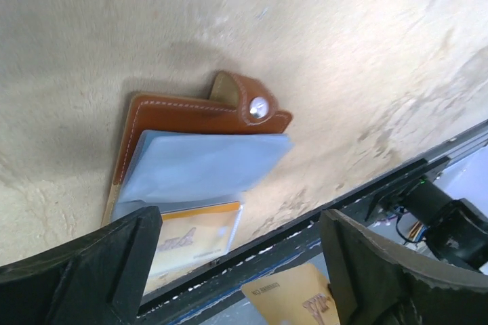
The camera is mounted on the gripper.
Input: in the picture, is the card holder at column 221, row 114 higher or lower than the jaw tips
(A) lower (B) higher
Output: (B)
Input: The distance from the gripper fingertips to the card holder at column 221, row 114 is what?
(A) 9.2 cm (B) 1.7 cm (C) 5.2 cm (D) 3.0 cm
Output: (C)
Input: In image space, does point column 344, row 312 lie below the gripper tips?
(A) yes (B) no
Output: (A)
